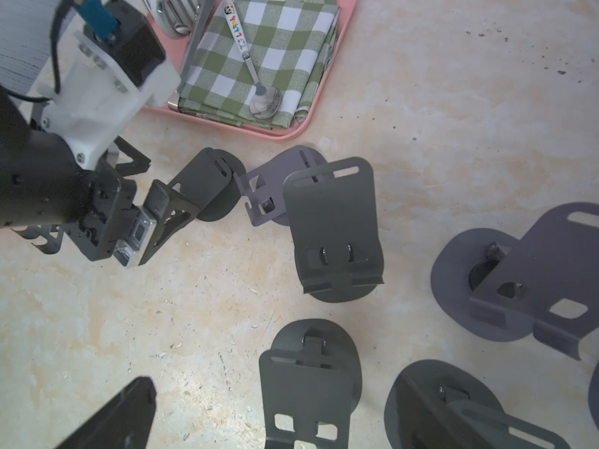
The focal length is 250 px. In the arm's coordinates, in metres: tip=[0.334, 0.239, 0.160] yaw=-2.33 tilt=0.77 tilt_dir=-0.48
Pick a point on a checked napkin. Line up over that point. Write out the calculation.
Checked napkin: pixel (291, 30)
Where the gripper would land: (304, 355)
Gap right in the image ≈ -0.018 m
Gap up in the image ≈ 0.329 m
Image right, in the arm's axes = (cos(yaw), sin(yaw)) = (cos(-2.33), sin(-2.33)) = (-0.688, -0.725)
Image up, in the arm's axes = (-sin(yaw), cos(yaw)) = (0.725, -0.688)
Move = gap right × image right + gap up × image up = -0.018 × (-0.688, -0.725) + 0.329 × (0.725, -0.688) = (0.251, -0.213) m
Target = tip + move = (0.334, 0.239) + (0.251, -0.213) = (0.585, 0.026) m
Distance to move = √(0.251² + (-0.213)²) = 0.329 m
Already lined up (within 0.02 m)? 0.329 ≥ 0.02, so no
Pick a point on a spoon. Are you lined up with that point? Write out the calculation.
Spoon: pixel (266, 97)
Where the gripper would land: (304, 355)
Gap right in the image ≈ -0.047 m
Gap up in the image ≈ 0.242 m
Image right, in the arm's axes = (cos(yaw), sin(yaw)) = (cos(-2.33), sin(-2.33)) = (-0.688, -0.725)
Image up, in the arm's axes = (-sin(yaw), cos(yaw)) = (0.725, -0.688)
Move = gap right × image right + gap up × image up = -0.047 × (-0.688, -0.725) + 0.242 × (0.725, -0.688) = (0.208, -0.132) m
Target = tip + move = (0.334, 0.239) + (0.208, -0.132) = (0.542, 0.107) m
Distance to move = √(0.208² + (-0.132)²) = 0.246 m
Lined up (within 0.02 m)? 0.246 ≥ 0.02, so no
